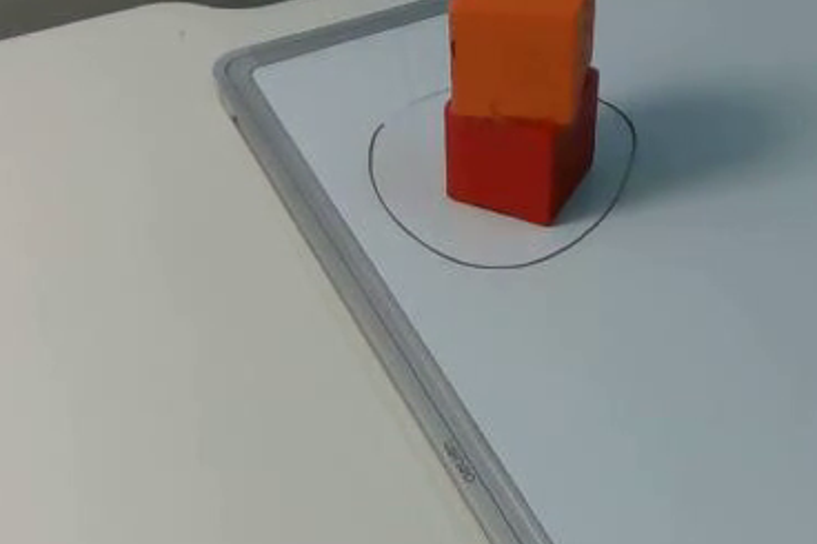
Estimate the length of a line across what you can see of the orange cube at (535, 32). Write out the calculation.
Physical size ≈ 5.5 cm
Edges: (452, 26), (592, 37)
Size in pixels = √((592 − 452)² + (37 − 26)²) = 140 px
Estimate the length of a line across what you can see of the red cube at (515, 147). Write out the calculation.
Physical size ≈ 6.6 cm
Edges: (447, 147), (593, 147)
Size in pixels = 593 − 447 = 146 px
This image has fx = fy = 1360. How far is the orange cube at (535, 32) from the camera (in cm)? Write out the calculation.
Distance = focal length × physical size / size in pixels = 1360 × 5.5 / 140 = 53.4 cm
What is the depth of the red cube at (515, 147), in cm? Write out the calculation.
Distance = focal length × physical size / size in pixels = 1360 × 6.6 / 146 = 61.5 cm
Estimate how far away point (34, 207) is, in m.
0.63
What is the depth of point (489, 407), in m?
0.53
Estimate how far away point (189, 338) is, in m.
0.57
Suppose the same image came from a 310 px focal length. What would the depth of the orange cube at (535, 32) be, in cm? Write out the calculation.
Distance = focal length × physical size / size in pixels = 310 × 5.5 / 140 = 12.2 cm
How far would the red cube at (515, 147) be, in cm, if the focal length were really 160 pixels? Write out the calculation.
Distance = focal length × physical size / size in pixels = 160 × 6.6 / 146 = 7.2 cm
